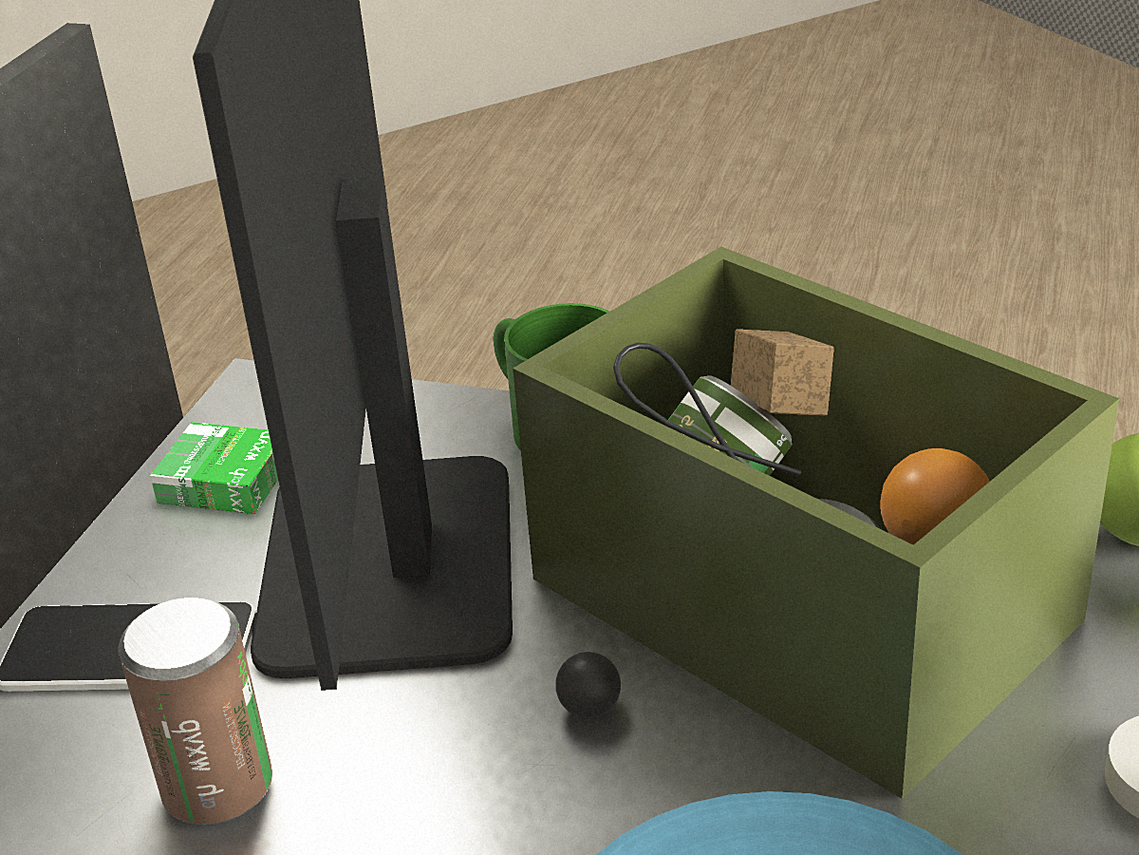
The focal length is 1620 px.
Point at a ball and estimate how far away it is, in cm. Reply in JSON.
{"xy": [588, 685], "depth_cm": 96.8}
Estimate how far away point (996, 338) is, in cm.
305.6
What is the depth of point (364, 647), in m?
1.043
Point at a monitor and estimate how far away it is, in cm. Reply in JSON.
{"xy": [340, 366], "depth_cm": 92.8}
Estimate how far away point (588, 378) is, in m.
1.046
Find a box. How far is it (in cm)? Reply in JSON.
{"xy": [782, 371], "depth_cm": 99.3}
